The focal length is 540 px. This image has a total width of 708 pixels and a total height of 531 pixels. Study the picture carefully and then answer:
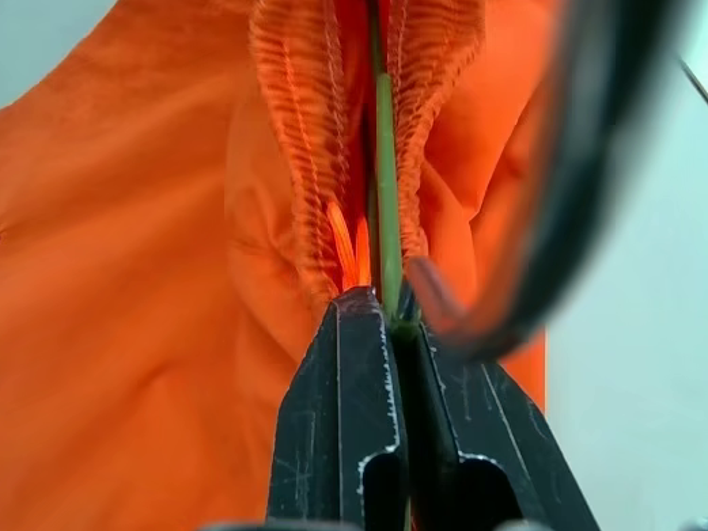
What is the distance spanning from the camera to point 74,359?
6.65 inches

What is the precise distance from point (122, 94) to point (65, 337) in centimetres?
9.9

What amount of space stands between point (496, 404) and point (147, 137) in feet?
0.592

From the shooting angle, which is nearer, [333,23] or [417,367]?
[417,367]

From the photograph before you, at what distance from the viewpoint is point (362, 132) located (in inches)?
4.71

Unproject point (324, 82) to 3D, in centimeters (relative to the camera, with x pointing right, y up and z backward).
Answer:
(-0.7, 4.1, -12.0)

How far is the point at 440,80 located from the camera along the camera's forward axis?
0.121m

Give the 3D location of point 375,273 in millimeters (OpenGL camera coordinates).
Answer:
(4, -2, -104)

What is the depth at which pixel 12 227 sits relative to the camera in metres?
0.187

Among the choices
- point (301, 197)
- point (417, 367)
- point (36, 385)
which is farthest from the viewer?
point (36, 385)

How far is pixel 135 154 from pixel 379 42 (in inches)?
4.58

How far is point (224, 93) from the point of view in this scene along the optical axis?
21.0 centimetres

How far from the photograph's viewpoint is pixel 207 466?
161 mm

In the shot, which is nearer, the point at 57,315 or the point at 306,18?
the point at 306,18

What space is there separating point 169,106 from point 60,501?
0.143 metres

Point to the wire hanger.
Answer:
(385,182)

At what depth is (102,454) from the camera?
158 millimetres

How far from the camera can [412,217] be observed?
10.9 centimetres
